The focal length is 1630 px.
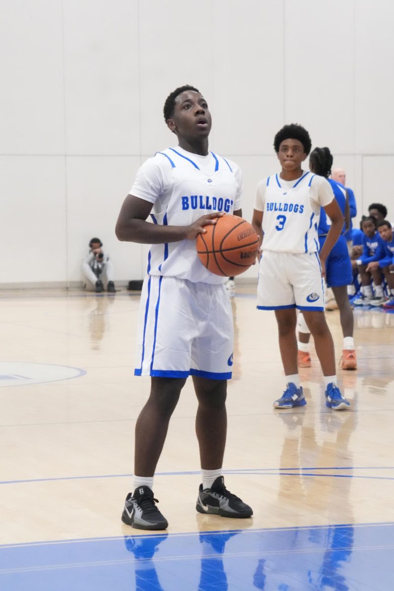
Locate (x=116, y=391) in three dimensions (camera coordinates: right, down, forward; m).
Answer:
(-0.62, 0.74, 12.57)

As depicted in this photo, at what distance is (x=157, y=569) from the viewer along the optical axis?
5.89 metres

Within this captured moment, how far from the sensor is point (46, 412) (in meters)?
11.2

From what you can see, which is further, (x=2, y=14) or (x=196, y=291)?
(x=2, y=14)

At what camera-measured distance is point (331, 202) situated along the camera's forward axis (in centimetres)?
1138

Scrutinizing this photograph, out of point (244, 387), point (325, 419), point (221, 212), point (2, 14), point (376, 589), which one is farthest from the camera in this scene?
point (2, 14)

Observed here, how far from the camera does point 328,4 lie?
34365 millimetres

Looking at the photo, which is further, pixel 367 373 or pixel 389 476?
pixel 367 373

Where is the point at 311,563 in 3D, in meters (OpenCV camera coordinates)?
(0.42, 0.98, 5.98)

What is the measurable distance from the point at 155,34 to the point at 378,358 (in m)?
18.2

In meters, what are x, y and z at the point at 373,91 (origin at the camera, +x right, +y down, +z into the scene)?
(3.79, -4.39, 35.14)

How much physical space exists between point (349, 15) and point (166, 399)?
94.0 feet

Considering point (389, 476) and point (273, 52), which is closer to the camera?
point (389, 476)

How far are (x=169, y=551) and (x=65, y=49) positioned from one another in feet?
87.1

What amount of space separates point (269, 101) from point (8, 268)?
21.8 feet

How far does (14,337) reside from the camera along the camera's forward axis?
18784 millimetres

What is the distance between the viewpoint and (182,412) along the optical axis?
36.7 ft

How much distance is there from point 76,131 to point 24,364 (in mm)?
17871

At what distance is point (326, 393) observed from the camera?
37.8 ft

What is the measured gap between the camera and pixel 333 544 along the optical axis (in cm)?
635

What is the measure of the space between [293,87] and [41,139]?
5.73 meters

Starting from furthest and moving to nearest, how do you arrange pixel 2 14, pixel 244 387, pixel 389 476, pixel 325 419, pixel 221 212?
pixel 2 14, pixel 244 387, pixel 325 419, pixel 389 476, pixel 221 212

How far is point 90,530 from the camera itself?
667 centimetres
